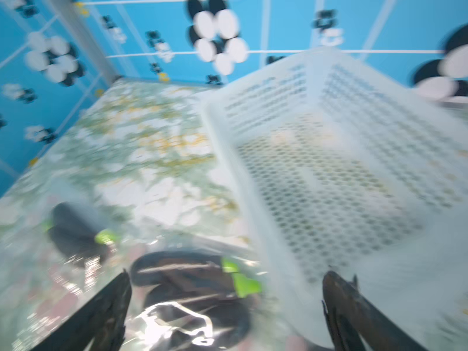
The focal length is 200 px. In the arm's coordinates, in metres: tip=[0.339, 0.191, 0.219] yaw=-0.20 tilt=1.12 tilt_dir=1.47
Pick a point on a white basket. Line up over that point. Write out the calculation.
White basket: at (349, 162)
Where the gripper would land: (253, 313)
Error right in the picture ~ 0.185 m
Error up in the picture ~ 0.203 m
Picture right, in the arm's axes = (cos(yaw), sin(yaw)) = (cos(-0.20), sin(-0.20)) = (0.980, -0.199)
Picture up, in the arm's axes = (-sin(yaw), cos(yaw)) = (0.199, 0.980)
Move = error right * picture right + error up * picture up = 0.185 * (0.980, -0.199) + 0.203 * (0.199, 0.980) = (0.222, 0.162) m
Target = tip + move = (0.339, 0.191) + (0.222, 0.162) = (0.561, 0.353) m
Distance to move = sqrt(0.222**2 + 0.162**2) = 0.275 m
Lined up before the move (within 0.02 m)? 0.275 >= 0.02, so no
